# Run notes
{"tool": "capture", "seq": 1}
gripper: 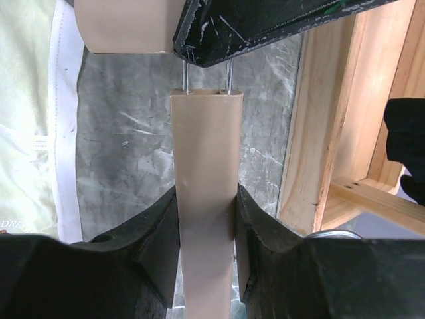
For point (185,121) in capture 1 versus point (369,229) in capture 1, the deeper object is point (369,229) in capture 1.
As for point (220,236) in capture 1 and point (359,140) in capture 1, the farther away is point (359,140) in capture 1.
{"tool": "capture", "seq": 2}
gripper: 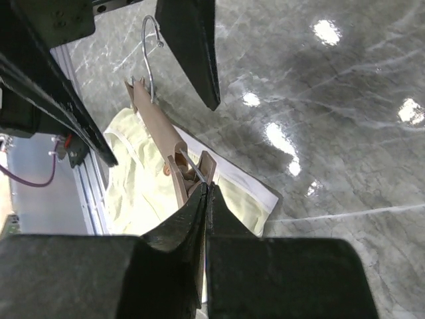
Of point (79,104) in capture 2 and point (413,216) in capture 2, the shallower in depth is point (79,104) in capture 2.
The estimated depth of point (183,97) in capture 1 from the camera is 9.7cm.
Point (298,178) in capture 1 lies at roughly 28.9cm from the camera.
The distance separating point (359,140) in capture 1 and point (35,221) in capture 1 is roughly 40.0cm.
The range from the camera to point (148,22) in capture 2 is 38.3cm.
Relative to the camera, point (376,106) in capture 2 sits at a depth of 18.6cm.
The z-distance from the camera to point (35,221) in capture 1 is 16.2cm.
